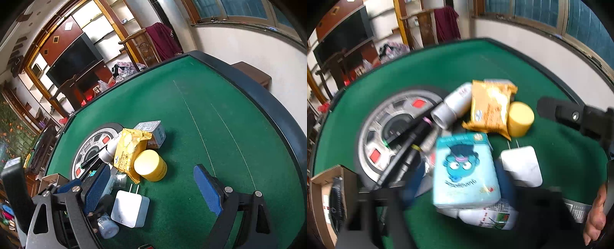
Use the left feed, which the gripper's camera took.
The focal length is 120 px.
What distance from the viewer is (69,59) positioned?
4.715 feet

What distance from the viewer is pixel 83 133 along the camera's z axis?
15.68 inches

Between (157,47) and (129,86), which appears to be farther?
(157,47)

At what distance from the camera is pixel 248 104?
167mm

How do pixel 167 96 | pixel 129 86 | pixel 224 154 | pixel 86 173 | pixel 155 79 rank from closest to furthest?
pixel 224 154 → pixel 86 173 → pixel 167 96 → pixel 155 79 → pixel 129 86

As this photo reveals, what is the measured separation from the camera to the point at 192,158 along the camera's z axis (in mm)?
165

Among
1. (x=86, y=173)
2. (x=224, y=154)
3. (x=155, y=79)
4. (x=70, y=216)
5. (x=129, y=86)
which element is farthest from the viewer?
(x=129, y=86)

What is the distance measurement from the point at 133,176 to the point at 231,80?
29.7cm

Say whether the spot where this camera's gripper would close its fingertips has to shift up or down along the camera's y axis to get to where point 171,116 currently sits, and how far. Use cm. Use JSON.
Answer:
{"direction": "up", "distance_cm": 6.9}

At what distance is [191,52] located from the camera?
0.446m

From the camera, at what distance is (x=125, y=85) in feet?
1.656

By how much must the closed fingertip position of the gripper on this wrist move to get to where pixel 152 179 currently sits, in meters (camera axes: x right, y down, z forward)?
(0.000, 0.032, 0.031)

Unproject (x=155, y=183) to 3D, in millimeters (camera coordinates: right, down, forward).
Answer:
(6, 77, 166)

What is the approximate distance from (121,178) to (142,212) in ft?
0.256

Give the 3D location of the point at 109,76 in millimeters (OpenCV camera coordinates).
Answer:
(-801, -1050, 1946)

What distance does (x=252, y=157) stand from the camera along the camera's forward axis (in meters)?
0.118

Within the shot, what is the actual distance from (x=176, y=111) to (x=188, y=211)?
7.48 inches

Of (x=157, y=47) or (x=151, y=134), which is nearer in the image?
(x=151, y=134)

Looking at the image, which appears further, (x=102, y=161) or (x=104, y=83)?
(x=104, y=83)

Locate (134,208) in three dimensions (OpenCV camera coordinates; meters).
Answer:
(-0.023, 0.100, 0.131)

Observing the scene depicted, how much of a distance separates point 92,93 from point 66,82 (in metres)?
1.347

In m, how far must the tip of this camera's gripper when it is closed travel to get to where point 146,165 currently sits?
0.030

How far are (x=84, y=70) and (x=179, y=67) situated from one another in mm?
2052

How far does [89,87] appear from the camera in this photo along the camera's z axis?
2.009 metres

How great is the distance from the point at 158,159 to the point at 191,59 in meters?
0.453

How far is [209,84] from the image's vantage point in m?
0.255

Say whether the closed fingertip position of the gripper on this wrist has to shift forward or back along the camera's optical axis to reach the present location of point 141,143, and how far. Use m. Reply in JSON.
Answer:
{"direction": "forward", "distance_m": 0.045}
